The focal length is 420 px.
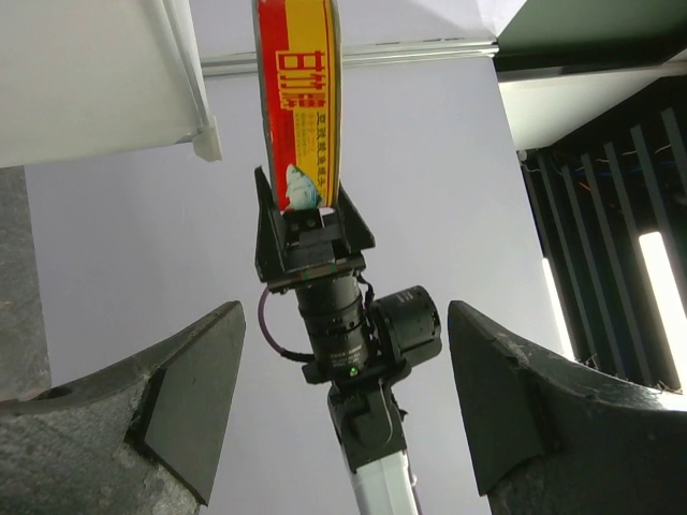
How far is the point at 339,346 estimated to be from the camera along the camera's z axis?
1.216 ft

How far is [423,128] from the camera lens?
2.831 ft

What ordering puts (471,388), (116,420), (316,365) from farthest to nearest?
(316,365) > (471,388) > (116,420)

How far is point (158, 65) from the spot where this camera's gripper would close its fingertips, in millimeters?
181

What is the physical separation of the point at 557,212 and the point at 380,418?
2.161m

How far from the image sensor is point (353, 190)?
81.1 cm

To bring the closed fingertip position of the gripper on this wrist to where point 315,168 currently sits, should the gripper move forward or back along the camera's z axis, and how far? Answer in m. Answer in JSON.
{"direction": "forward", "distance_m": 0.121}

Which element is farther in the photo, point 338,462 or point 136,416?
point 338,462

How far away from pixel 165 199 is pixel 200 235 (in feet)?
0.291

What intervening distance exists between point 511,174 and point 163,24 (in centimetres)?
81.6

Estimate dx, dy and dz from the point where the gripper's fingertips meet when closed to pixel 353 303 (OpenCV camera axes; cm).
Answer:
(0.6, 2.1, 21.7)

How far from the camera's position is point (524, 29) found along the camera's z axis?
1.132 m

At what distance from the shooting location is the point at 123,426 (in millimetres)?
71

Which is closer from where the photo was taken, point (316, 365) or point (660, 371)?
point (316, 365)

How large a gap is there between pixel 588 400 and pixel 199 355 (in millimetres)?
86

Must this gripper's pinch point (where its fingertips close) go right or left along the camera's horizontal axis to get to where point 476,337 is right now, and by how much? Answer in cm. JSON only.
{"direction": "right", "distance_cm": 3.7}

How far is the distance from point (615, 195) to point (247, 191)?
1.932 m

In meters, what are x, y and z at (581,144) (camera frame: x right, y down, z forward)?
(1.161, -0.565, 2.085)

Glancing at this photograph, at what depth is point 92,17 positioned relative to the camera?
0.616 ft

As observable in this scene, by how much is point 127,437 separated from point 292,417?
2.281 ft

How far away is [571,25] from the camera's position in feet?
3.775

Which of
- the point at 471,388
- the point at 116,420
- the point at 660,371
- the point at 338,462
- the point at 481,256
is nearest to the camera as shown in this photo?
the point at 116,420

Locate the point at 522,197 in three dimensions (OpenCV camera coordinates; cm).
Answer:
(36.5, -12.5, 88.5)

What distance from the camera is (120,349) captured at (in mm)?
683

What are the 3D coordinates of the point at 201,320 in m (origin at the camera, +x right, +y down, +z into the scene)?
(-0.044, 0.019, 0.125)

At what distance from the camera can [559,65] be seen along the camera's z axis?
4.324ft
